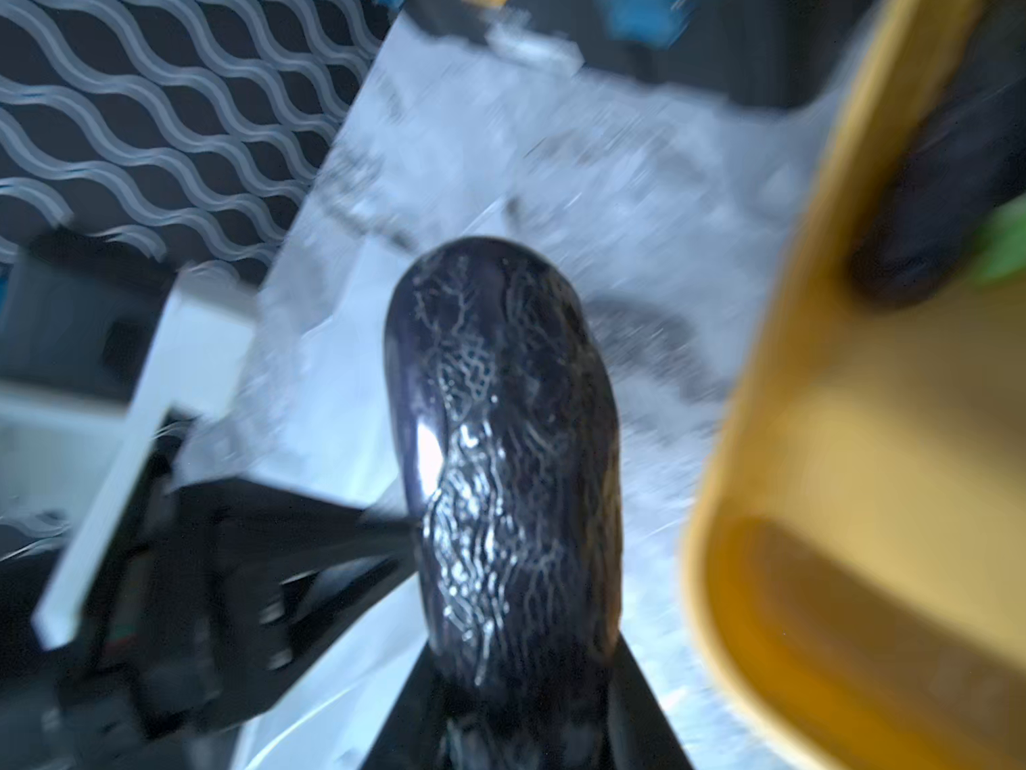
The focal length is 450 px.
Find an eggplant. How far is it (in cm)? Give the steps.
Pixel: (505, 432)
Endpoints: (412, 539), (621, 511)
Size in pixels = √((621 - 412)² + (539 - 511)²) = 211 px
Actual size ≈ 3.4 cm
Distance from the camera = focal length · actual size / size in pixels = 450 · 3.4 / 211 = 7.3 cm
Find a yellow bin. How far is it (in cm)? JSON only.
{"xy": [883, 524], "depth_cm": 19.8}
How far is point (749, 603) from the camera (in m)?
0.21
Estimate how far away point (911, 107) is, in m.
0.20
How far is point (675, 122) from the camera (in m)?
0.29
